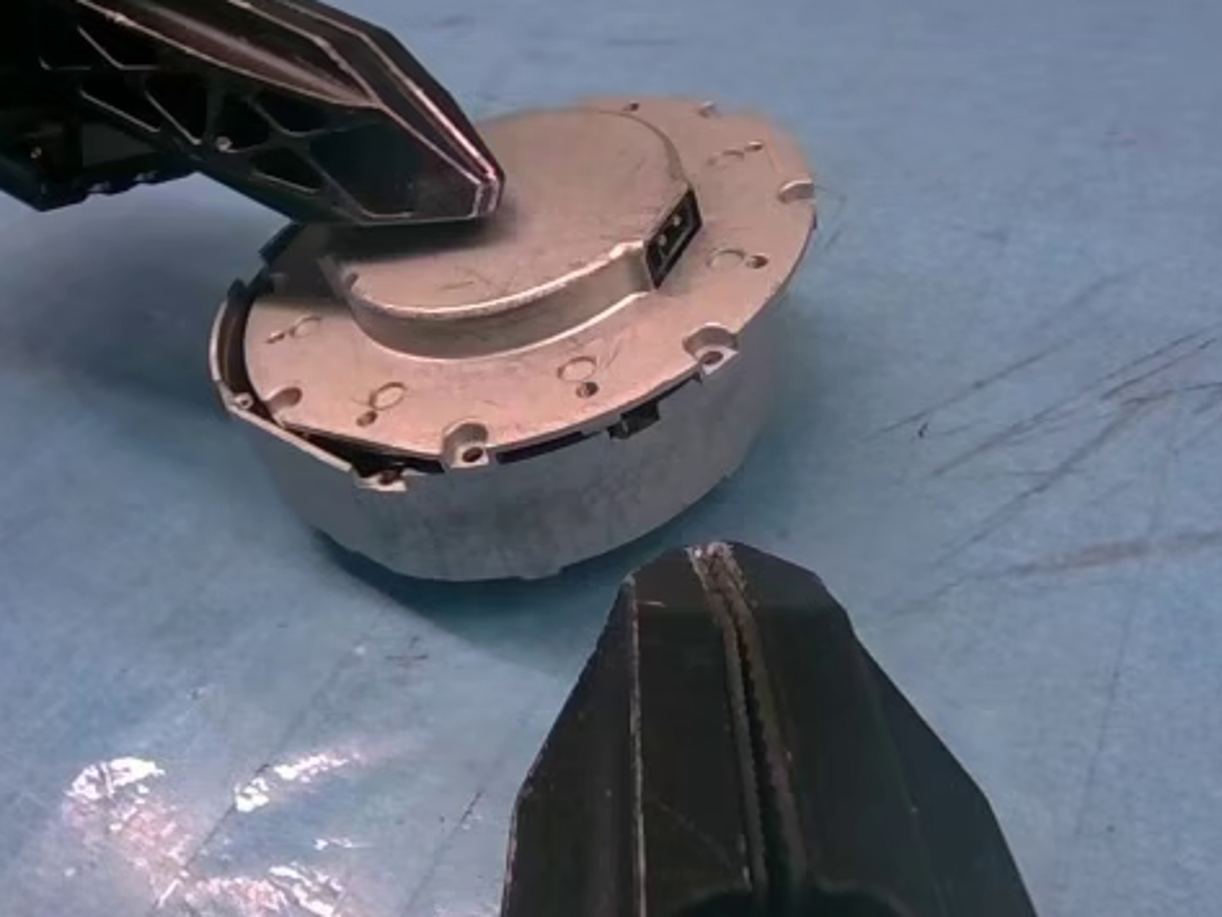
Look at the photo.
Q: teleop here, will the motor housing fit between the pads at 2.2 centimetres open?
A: No.
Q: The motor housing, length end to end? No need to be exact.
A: Approx. 10 centimetres.
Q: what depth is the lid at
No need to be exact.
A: Approx. 15 centimetres.
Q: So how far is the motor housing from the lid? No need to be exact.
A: Approx. 3 centimetres.
